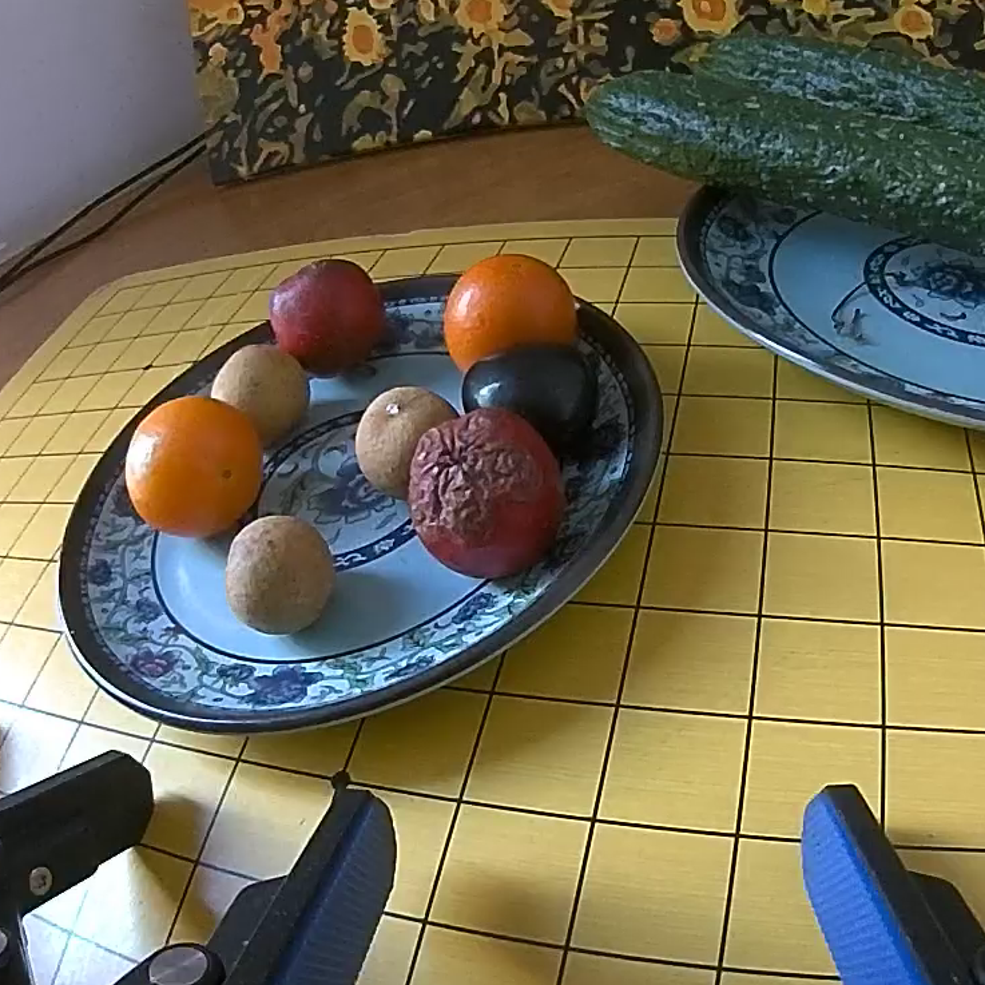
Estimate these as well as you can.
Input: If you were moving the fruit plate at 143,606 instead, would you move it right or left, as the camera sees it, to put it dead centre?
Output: Right
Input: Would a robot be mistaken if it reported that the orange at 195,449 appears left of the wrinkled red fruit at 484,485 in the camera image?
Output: No
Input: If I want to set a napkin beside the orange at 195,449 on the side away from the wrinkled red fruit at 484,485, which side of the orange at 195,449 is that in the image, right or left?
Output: Left
